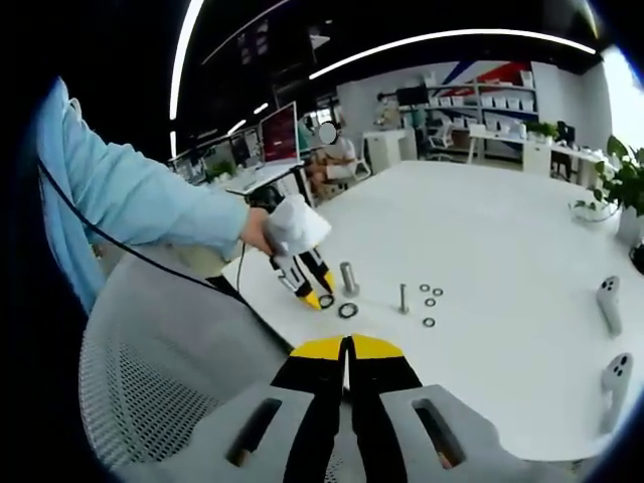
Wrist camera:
distant one of pixel 449,170, the stud at 349,278 = pixel 449,170
distant one of pixel 382,173, pixel 193,172 = pixel 193,172
distant one of pixel 375,271, pixel 373,159 = pixel 373,159
pixel 176,113 distance from lens (metres) = 3.0
